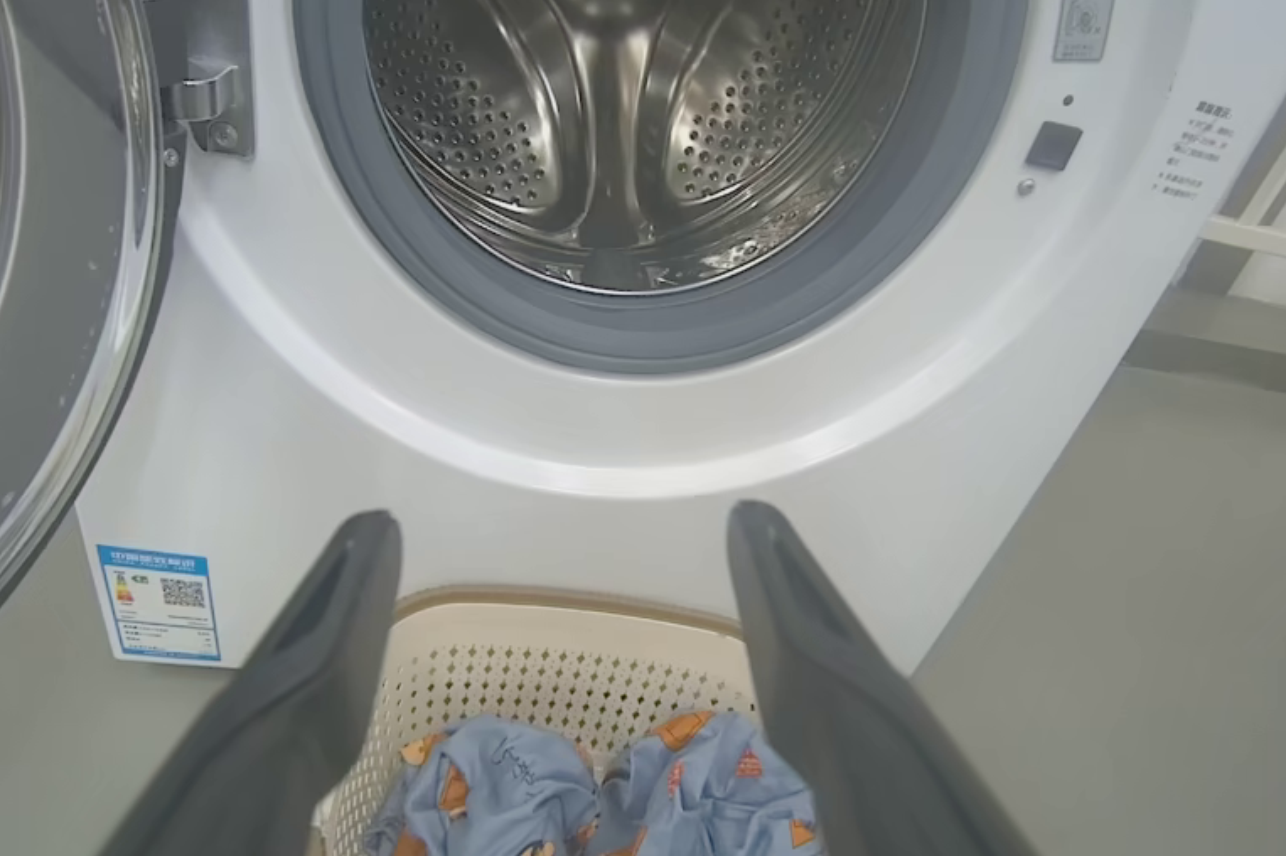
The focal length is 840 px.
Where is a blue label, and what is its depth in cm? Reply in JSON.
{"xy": [155, 604], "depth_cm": 53.7}
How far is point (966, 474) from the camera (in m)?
0.507
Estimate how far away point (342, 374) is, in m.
0.453
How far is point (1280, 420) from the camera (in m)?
1.225
